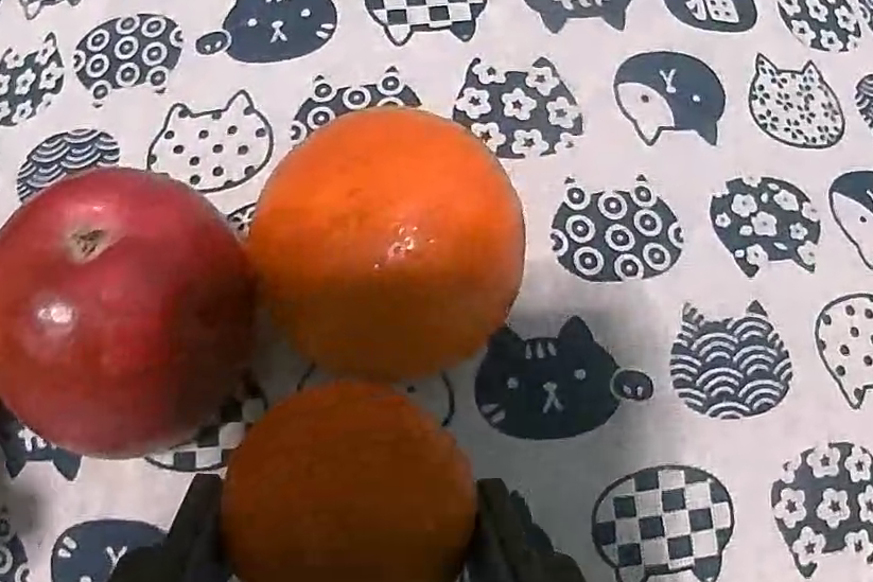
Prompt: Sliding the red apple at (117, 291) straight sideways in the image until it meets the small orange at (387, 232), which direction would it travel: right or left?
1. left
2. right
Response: 2

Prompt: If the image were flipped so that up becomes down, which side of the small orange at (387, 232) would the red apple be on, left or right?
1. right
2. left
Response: 2

